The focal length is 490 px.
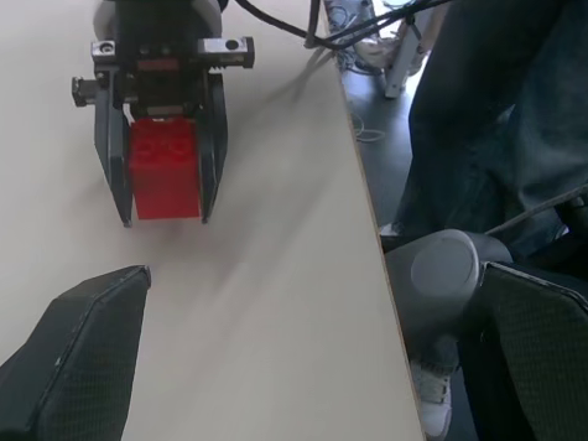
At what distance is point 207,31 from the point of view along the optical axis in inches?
9.09

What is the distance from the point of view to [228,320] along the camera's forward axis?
0.734 ft

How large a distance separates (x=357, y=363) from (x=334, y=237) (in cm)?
7.0

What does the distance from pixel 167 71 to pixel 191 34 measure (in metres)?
0.020

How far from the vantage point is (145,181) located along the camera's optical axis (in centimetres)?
22.5

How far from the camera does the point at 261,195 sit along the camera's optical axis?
0.272m

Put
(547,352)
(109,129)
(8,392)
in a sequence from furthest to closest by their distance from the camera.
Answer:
(109,129), (547,352), (8,392)

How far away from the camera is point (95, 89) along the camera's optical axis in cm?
23.6

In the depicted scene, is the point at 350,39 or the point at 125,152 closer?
the point at 125,152

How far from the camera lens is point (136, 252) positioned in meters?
0.238

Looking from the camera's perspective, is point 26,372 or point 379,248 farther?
point 379,248

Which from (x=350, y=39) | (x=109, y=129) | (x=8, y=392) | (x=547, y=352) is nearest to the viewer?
(x=8, y=392)

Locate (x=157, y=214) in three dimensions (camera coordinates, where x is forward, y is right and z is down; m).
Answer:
(0.242, -0.068, -0.003)

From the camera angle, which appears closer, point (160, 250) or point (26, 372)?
point (26, 372)

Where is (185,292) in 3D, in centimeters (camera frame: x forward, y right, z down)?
(22.9, -5.2, 3.5)

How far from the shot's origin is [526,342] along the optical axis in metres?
0.087

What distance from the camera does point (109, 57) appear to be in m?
0.219

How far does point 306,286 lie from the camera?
0.788 ft

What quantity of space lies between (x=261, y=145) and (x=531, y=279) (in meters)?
0.224

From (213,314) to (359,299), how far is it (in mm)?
71

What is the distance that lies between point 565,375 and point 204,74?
0.666 ft

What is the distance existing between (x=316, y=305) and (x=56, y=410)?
0.183 meters

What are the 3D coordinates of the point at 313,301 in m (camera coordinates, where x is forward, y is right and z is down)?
(0.236, 0.009, 0.039)
